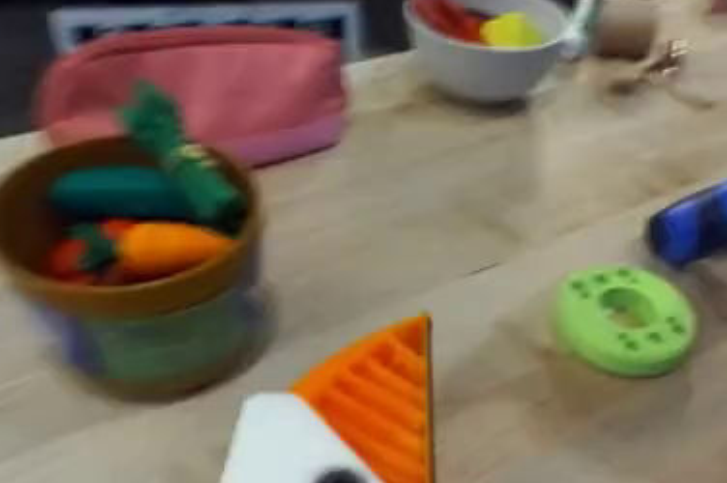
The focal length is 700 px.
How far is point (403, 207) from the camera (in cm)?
54.8
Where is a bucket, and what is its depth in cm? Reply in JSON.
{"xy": [155, 337], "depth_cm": 35.8}
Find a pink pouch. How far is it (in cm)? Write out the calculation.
Pixel: (250, 78)
Edges: (37, 96), (345, 96)
Size in pixels = 345 - 37 = 308 px
True size: about 22.9 cm
Depth = focal length * true size / size in pixels = 700 * 22.9 / 308 = 52.0 cm
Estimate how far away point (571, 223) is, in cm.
55.2
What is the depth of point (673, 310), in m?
0.460
